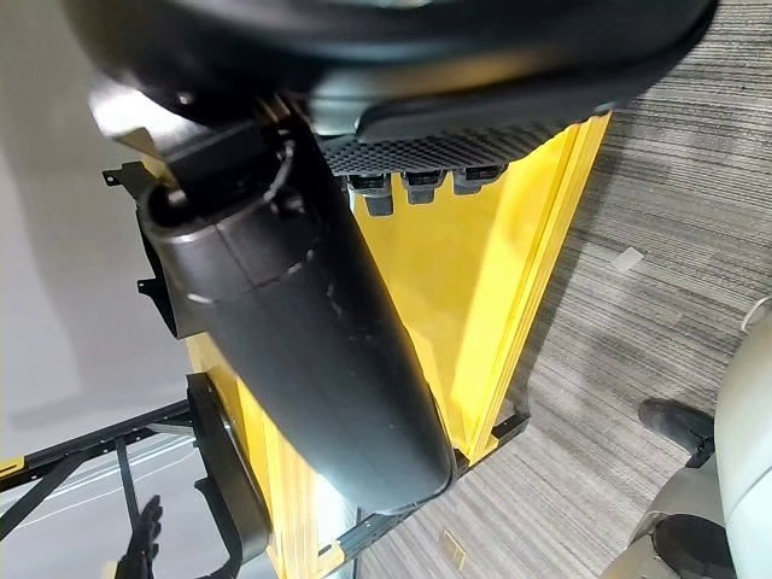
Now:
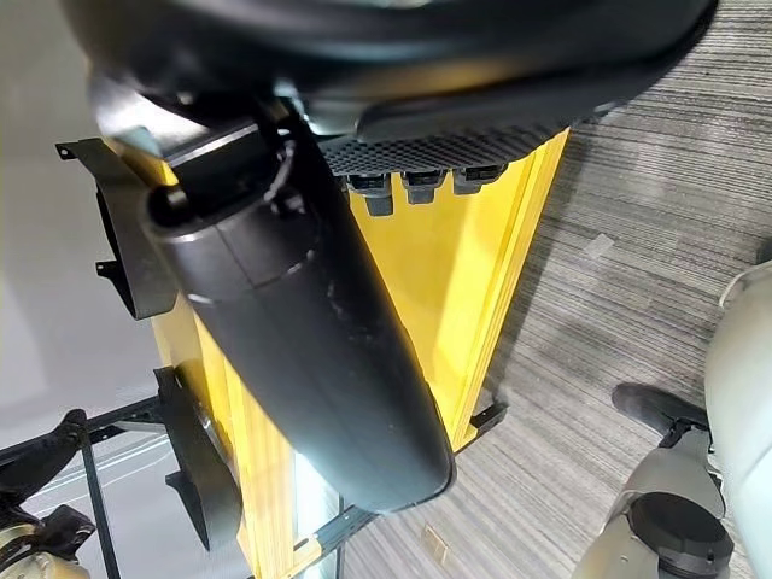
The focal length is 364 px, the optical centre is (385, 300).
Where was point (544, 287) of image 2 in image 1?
[570, 299]
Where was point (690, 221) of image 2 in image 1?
[723, 237]
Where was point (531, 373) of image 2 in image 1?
[554, 384]
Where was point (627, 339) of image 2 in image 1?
[655, 354]
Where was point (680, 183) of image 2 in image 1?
[714, 199]
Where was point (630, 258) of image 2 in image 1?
[660, 273]
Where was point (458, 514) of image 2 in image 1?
[478, 522]
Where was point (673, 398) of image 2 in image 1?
[702, 416]
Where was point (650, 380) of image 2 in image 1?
[679, 397]
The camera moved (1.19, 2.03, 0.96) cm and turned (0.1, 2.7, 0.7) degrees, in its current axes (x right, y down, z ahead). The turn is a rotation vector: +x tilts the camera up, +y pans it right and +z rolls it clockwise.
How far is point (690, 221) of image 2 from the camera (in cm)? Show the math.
In image 1: (723, 237)
Lens distortion: small
Corrected for the turn = (723, 237) rotated by (-0.1, -2.7, -0.7) degrees = (692, 236)
Disparity in y = 236 - 221 = 15 px
Pixels from centre = 236 - 300 = -64 px
Depth = (focal length * move down - pixels from centre * move ahead) / disparity = (364 * 2.03 - (-64) * 0.96) / 15 = (738.92 - (-61.44)) / 15 = 800.36 / 15 = 53.4 cm
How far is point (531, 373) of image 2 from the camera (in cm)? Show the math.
In image 1: (554, 384)
Lens distortion: small
Corrected for the turn = (554, 384) rotated by (-0.1, -2.7, -0.7) degrees = (535, 381)
Disparity in y = 381 - 373 = 8 px, too small to triangulate
Depth by eye ~ 78.1 cm
